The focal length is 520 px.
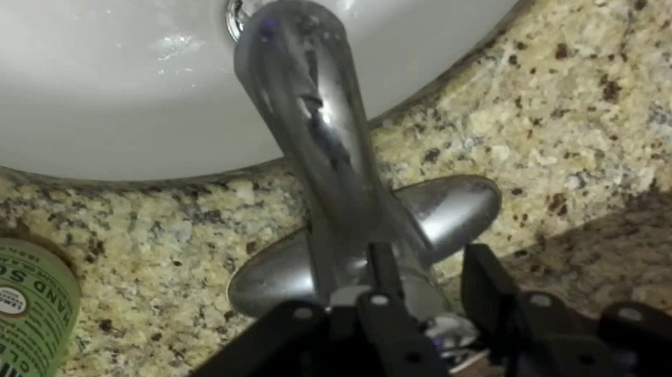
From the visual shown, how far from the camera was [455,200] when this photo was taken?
0.903ft

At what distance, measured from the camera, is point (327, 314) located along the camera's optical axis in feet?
0.409

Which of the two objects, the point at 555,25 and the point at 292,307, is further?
the point at 555,25

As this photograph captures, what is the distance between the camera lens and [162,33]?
25.3 cm

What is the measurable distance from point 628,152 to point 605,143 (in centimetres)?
1.7

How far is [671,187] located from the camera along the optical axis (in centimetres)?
31.3

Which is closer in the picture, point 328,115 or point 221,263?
point 328,115

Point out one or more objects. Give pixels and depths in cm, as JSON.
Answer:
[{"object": "tap", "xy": [338, 163], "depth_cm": 19.6}]

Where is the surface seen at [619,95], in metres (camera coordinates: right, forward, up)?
(0.149, 0.279, 0.049)

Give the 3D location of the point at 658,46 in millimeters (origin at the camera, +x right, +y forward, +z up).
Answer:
(164, 271, 72)

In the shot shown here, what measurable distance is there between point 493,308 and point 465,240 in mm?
144

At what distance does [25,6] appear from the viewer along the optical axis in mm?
240

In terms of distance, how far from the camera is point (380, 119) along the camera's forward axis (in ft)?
0.876

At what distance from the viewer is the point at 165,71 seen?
260 millimetres

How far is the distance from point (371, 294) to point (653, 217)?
250 mm

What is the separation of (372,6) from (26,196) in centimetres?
18.9

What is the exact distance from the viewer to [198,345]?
30.3 centimetres

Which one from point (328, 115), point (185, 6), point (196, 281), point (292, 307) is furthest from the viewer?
point (196, 281)
